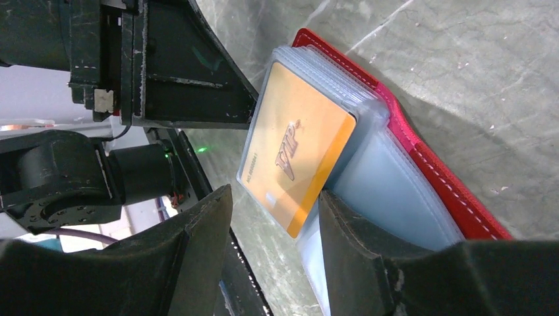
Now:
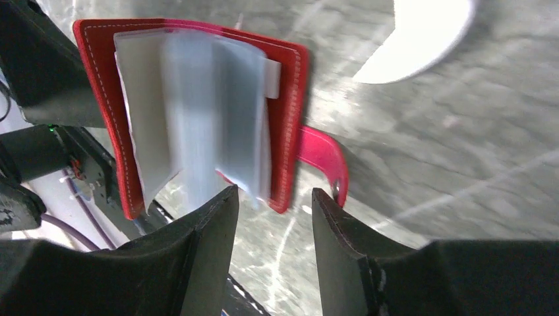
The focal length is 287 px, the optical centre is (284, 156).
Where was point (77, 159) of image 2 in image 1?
[180, 193]
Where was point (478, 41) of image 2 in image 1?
out of view
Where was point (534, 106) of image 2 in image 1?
out of view
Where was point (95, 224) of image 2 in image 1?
hidden
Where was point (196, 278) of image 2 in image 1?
on the gripper
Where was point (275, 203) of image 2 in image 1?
out of view
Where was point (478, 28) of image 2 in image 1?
out of view
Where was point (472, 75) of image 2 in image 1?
out of view
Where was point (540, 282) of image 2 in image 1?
on the gripper
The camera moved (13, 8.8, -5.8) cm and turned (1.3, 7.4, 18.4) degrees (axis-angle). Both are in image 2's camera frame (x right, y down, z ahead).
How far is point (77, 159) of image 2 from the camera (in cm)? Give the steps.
In image 1: (180, 193)
Lens distortion: small
With the camera's turn undone = (180, 193) rotated by (-1.3, -7.4, -18.4) degrees = (155, 241)
Disparity in y = 241 - 159 = 82 px
Pixels from centre = 241 - 156 = 85 px
Depth = (focal length * move down - pixels from centre * move ahead) / disparity = (287 * 8.8 - 85 * (-5.8)) / 82 = (2525.6 - (-493)) / 82 = 3018.6 / 82 = 36.8 cm
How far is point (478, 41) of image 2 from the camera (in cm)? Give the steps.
In image 1: out of view, so can't triangulate
Depth ~ 9.9 cm
